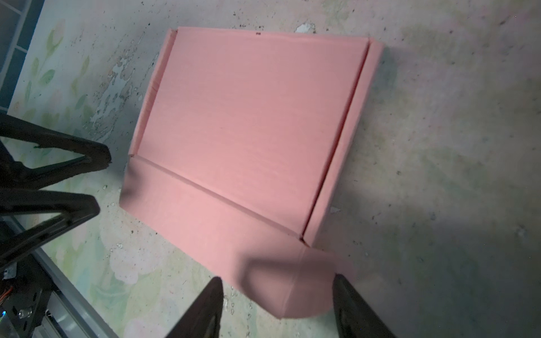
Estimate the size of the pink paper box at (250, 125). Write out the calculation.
Physical size ≈ 14.4 cm
Edge pixels: (231, 284), (263, 31)
Size in the image = √((263 - 231)² + (284 - 31)²) = 255 px
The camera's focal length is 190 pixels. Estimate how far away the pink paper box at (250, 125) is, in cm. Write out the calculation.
Depth = focal length × physical size / size in the image = 190 × 14.4 / 255 = 10.7 cm
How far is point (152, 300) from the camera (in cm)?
17.8
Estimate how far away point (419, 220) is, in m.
0.112
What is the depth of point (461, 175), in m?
0.108
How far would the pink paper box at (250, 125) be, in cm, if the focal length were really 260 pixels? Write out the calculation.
Depth = focal length × physical size / size in the image = 260 × 14.4 / 255 = 14.7 cm
